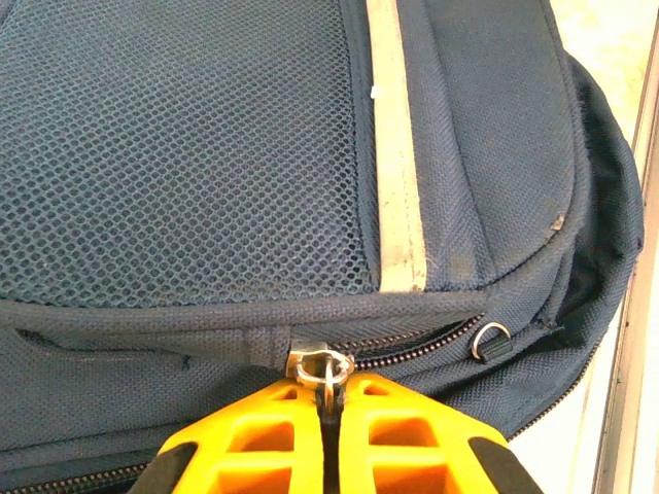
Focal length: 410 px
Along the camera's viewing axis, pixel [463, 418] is 69 millimeters out.
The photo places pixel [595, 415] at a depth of 205 millimeters.
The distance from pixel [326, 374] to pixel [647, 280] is 259 millimeters.
